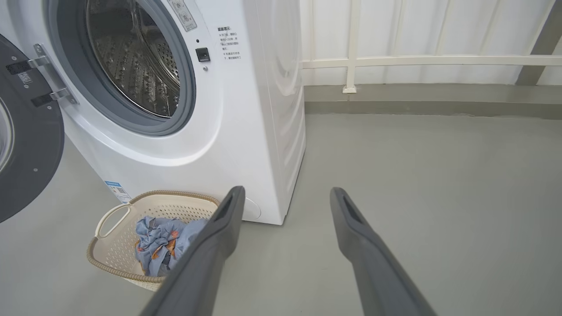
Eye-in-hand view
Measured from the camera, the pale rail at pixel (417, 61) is 102.2 cm away.
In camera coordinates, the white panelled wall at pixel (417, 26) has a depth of 97.3 cm.
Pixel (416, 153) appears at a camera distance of 81.4 cm.
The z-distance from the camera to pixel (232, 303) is 47.2 cm.
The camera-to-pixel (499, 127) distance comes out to 88.2 cm.
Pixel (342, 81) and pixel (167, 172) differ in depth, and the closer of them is pixel (167, 172).
